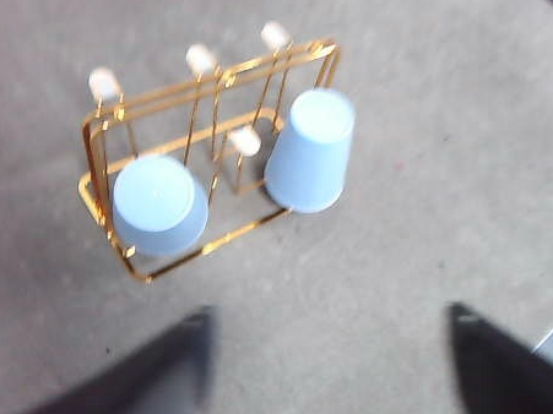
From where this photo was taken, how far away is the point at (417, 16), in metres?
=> 0.823m
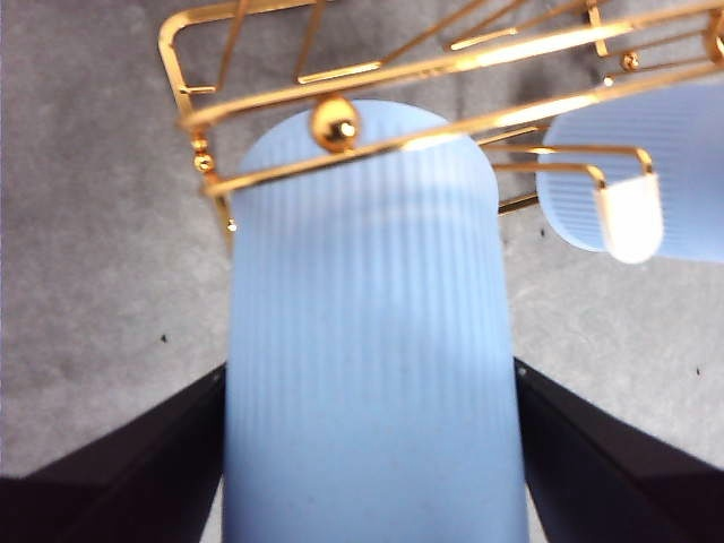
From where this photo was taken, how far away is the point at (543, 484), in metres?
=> 0.108m
